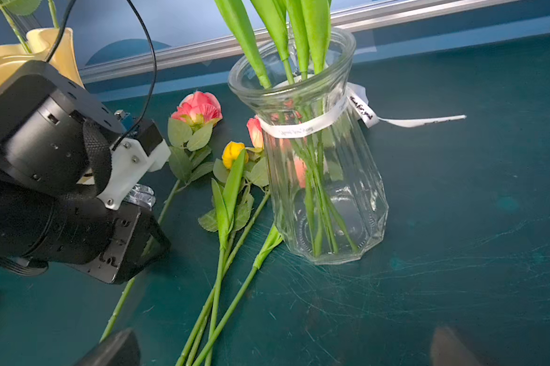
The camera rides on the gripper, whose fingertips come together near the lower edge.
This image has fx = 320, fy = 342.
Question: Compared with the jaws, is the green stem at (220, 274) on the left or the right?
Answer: Left, as far as I can tell.

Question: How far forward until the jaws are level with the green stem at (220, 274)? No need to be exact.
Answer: About 0.19 m.

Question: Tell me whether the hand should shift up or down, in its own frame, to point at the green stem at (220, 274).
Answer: Move the gripper down.

